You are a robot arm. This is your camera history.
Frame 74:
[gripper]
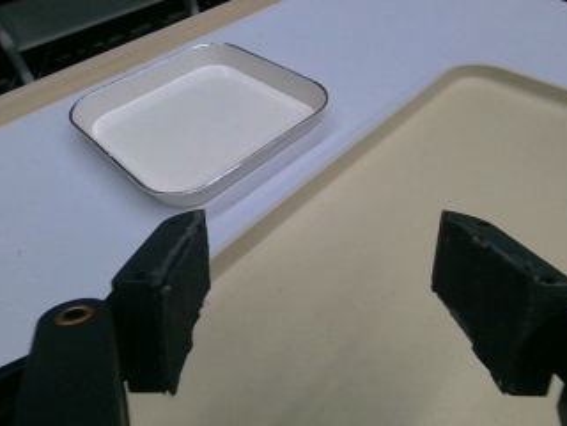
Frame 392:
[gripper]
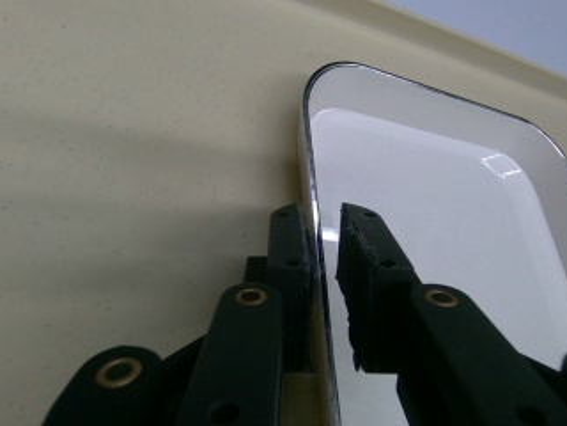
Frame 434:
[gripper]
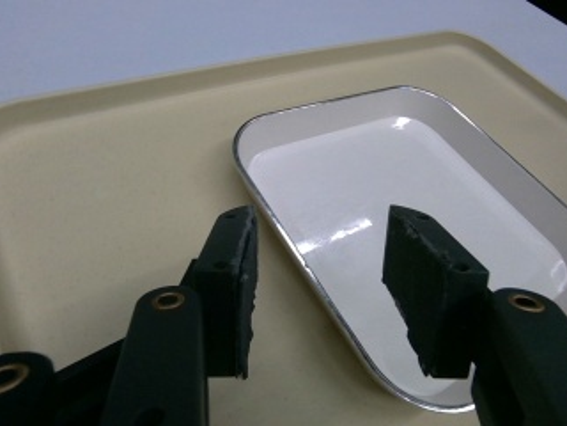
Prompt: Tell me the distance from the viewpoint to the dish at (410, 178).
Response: 22.1 centimeters

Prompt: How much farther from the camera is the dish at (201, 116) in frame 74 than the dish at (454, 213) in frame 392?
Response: 13.2 centimeters

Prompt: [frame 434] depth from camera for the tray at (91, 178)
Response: 17.6 centimeters

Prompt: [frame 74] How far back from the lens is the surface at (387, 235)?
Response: 21.6 centimeters

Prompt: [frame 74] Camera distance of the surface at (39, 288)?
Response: 20.9 centimeters

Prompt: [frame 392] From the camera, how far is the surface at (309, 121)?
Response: 11.8 centimeters

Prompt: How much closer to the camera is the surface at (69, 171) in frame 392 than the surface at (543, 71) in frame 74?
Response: 21.2 centimeters

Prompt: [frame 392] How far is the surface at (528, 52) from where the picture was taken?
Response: 27.6 centimeters

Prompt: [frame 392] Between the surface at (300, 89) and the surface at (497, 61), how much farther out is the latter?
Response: 6.5 centimeters

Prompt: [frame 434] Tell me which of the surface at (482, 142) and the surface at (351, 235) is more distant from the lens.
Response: the surface at (482, 142)

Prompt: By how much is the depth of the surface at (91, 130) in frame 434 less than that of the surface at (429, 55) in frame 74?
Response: 15.5 centimeters

